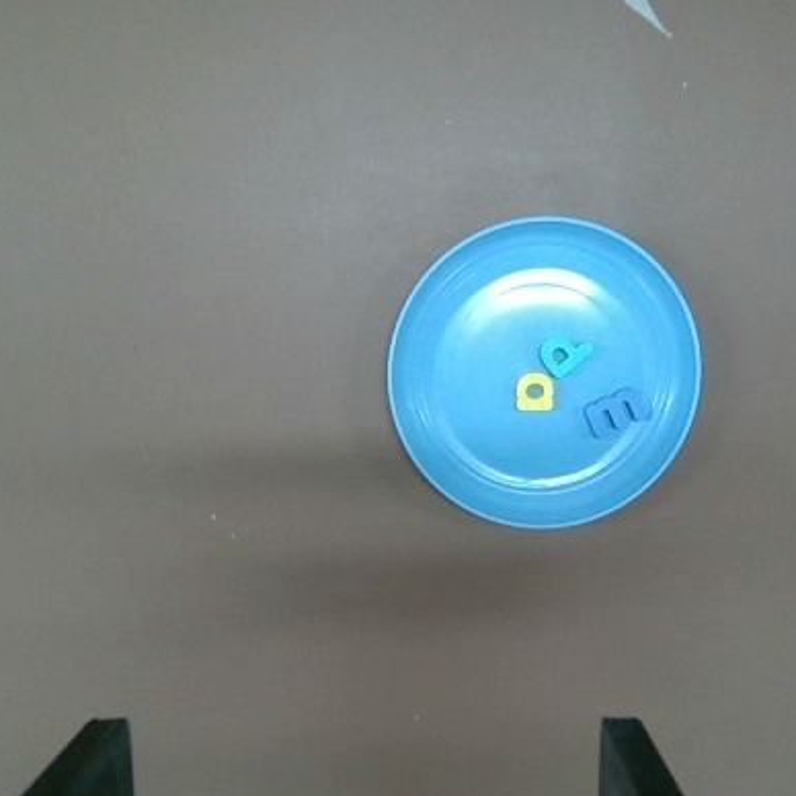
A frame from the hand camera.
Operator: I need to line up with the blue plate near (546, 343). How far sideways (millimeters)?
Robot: Probably 92 millimeters right.
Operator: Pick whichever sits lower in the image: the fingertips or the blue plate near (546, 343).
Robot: In the image, the fingertips appear lower than the blue plate near (546, 343).
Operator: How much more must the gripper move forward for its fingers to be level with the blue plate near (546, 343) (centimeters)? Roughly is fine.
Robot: Roughly 36 centimeters.
